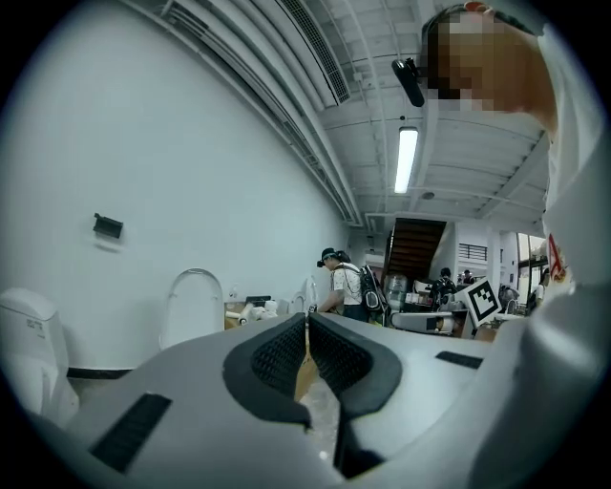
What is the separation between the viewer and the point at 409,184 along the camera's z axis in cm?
200.6

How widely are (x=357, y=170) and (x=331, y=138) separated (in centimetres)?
75.8

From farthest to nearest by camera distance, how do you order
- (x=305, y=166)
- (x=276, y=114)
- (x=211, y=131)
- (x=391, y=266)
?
(x=391, y=266) → (x=305, y=166) → (x=276, y=114) → (x=211, y=131)

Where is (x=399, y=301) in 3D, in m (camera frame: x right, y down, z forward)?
(2.095, 1.259, 2.725)

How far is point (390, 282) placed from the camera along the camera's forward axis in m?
3.458

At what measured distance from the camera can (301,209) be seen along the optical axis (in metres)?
1.985

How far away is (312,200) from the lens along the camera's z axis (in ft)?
7.335

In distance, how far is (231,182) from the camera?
1081mm

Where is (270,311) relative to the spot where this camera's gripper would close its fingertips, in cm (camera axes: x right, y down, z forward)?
(-28.4, 49.8, 98.8)

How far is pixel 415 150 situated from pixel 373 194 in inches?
62.63

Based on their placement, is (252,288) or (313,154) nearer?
(252,288)

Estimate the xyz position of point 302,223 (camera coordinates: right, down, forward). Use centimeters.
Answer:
(-3.4, -29.2, 203.7)

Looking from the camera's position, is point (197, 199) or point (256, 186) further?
point (256, 186)

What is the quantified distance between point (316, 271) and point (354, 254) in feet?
7.461

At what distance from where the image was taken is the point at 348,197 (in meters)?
2.422

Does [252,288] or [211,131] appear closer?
[211,131]

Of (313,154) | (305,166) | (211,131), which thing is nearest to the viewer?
(211,131)

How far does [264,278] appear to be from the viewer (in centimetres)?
150.4

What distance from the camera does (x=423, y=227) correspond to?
293.9 centimetres

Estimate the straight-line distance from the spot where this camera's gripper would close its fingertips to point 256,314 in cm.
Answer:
110.2

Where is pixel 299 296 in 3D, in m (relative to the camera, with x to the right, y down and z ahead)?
(-0.062, 0.620, 1.651)

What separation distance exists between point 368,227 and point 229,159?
12.246 feet

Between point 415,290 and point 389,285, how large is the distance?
711mm

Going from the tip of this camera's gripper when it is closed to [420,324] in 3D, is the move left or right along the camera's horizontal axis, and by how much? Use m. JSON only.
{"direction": "right", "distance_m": 0.170}

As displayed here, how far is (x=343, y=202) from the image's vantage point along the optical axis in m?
2.853

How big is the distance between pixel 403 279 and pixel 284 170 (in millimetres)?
3778

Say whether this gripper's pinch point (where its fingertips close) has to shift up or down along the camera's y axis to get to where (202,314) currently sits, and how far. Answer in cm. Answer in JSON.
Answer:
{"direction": "down", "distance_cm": 38.2}
